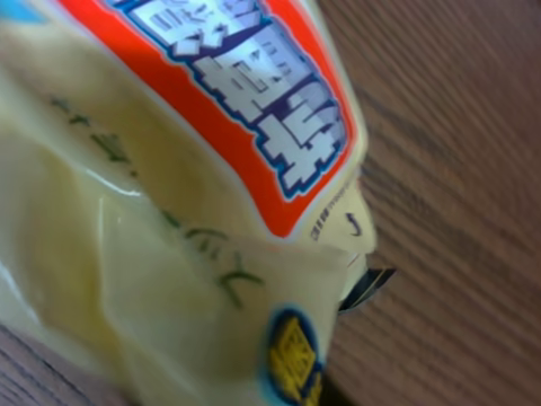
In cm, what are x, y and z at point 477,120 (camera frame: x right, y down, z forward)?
(9.5, -3.8, 17.5)

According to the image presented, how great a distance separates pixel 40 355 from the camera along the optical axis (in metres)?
0.120

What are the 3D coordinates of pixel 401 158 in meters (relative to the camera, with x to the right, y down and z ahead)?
(0.057, -0.019, 0.163)

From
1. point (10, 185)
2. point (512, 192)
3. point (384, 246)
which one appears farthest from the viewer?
point (512, 192)

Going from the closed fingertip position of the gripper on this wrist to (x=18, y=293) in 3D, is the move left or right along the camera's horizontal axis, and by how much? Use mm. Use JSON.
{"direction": "left", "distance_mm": 76}

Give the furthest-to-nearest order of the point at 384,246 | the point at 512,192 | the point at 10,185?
the point at 512,192, the point at 384,246, the point at 10,185

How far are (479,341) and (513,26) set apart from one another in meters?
0.150

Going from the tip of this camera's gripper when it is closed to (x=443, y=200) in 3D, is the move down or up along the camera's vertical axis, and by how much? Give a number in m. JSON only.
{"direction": "up", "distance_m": 0.036}

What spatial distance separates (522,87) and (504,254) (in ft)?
0.264

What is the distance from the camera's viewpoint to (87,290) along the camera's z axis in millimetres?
116

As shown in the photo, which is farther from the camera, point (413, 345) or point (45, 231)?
point (413, 345)

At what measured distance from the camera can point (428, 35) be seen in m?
0.167

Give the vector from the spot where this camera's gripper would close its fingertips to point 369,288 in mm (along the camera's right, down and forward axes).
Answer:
(49, 2, 64)

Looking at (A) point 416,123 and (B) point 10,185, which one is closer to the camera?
(B) point 10,185

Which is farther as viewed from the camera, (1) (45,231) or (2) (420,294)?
(2) (420,294)

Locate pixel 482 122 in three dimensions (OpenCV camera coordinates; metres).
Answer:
(0.098, -0.037, 0.176)

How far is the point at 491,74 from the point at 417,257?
93mm

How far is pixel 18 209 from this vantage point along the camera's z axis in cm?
10.9

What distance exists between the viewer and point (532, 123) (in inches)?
7.29

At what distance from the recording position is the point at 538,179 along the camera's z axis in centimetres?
18.6

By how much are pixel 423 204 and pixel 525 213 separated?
59 mm

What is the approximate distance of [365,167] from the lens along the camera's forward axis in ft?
0.517

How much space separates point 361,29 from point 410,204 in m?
0.078

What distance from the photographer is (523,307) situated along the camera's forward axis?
0.184 m

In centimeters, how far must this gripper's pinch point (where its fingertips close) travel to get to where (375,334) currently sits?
8.6

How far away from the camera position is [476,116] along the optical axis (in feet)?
0.574

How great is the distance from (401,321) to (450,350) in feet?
0.098
